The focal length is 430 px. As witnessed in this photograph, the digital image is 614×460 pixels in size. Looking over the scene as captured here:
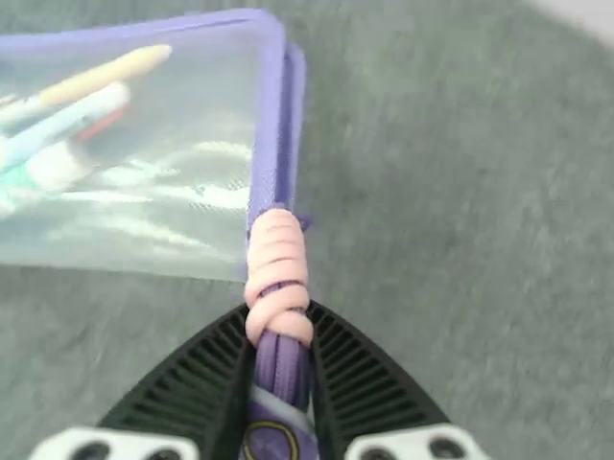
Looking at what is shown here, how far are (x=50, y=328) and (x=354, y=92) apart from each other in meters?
0.243

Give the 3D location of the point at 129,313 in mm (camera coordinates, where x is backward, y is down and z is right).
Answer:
(-255, 49, -109)

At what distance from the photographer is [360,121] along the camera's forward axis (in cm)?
30.5

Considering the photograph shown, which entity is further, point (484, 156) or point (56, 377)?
point (484, 156)

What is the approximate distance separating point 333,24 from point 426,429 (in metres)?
0.297

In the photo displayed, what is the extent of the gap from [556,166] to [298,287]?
304 mm

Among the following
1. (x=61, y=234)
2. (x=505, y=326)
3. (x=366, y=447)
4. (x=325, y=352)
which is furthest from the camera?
(x=505, y=326)

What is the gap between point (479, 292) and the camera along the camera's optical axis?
0.310 metres

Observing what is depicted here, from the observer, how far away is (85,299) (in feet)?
0.823

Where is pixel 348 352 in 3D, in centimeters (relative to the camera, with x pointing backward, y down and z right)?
(-10.6, 3.0, 0.8)

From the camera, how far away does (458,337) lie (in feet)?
0.992

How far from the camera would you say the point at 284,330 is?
109 mm

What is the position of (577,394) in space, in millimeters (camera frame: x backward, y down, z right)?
(-318, 121, 192)

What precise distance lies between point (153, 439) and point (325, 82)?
0.271m

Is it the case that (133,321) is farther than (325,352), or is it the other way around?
(133,321)

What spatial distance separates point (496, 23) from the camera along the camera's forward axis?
34.6 centimetres

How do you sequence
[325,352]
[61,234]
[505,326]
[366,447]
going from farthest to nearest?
[505,326] > [61,234] > [325,352] > [366,447]

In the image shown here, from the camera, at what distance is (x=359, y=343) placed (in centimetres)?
10.7

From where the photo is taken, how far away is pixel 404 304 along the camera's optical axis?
29.6 centimetres

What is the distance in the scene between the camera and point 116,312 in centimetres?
25.4

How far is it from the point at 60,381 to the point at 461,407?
251mm

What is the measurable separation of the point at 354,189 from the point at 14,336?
0.723 ft

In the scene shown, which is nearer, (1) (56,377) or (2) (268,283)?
(2) (268,283)
